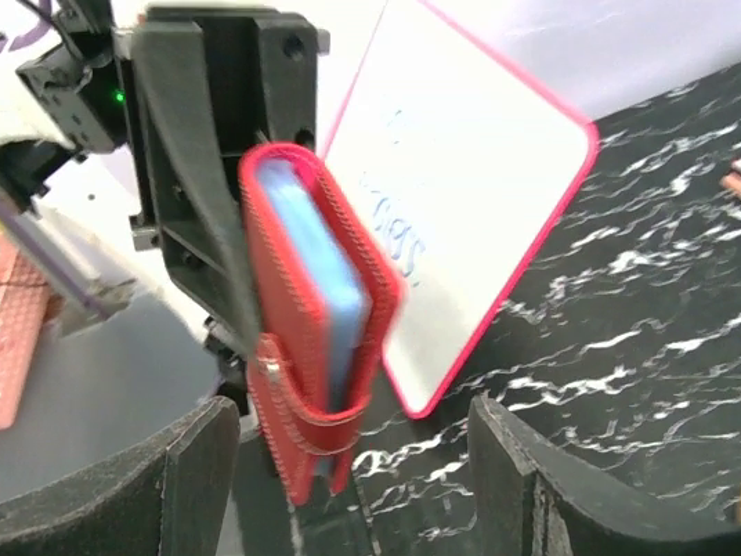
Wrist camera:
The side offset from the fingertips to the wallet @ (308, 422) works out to 1.3 cm to the left.
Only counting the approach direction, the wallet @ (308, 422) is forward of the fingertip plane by 1.1 cm.
